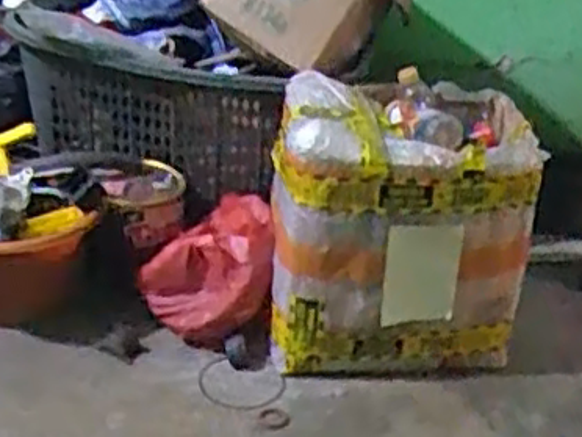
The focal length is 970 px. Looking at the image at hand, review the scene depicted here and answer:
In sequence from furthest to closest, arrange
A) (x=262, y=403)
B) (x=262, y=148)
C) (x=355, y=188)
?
(x=262, y=148), (x=262, y=403), (x=355, y=188)

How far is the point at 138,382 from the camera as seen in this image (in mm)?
1210

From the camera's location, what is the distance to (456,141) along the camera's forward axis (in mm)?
1211

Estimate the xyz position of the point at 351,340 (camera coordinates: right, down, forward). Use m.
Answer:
(0.077, 0.156, 1.235)

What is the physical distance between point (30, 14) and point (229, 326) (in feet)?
1.662

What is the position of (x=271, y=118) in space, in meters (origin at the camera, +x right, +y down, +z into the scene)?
(-0.027, -0.143, 1.393)

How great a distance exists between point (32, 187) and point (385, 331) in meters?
0.512

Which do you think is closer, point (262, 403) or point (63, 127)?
point (262, 403)

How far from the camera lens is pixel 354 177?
1.131 metres

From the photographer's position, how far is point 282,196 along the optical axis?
1.215 meters

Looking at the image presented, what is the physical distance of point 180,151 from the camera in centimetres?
142.8

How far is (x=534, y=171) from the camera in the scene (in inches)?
45.96

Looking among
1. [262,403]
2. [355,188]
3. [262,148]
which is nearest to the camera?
[355,188]

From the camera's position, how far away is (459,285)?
48.38 inches

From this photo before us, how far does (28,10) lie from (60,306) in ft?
1.328

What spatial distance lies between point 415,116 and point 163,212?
1.209 feet

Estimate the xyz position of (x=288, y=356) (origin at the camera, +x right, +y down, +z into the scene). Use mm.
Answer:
(-2, 180, 1271)

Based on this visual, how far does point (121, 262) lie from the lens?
131.7 centimetres

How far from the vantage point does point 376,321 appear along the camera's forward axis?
122.7cm

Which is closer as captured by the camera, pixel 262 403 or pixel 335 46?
pixel 262 403

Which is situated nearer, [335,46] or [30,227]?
[30,227]

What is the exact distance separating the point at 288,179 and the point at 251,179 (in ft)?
0.950

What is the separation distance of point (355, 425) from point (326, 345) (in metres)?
0.110
